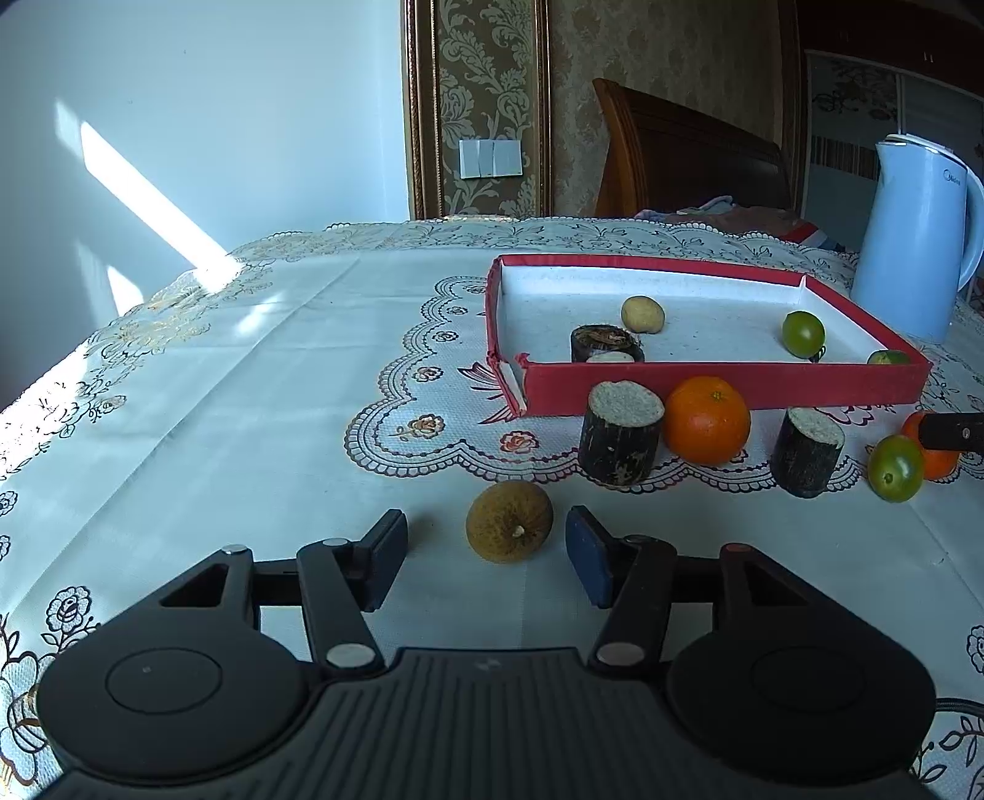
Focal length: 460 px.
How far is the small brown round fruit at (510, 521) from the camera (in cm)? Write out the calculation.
True span ≈ 2.8 cm
Edge pixels: (466, 521), (552, 521)
Span in the image = 552 - 466 = 86 px
Depth = focal length · true span / span in the image = 460 · 2.8 / 86 = 15.0 cm
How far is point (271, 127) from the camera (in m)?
0.681
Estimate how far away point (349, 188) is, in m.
0.827
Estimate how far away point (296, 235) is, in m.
0.681
